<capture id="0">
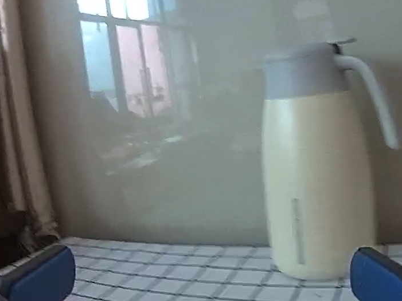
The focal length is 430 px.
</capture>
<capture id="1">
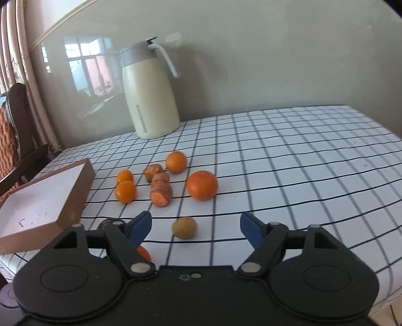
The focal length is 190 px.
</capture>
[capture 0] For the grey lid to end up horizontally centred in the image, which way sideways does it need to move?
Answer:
Left
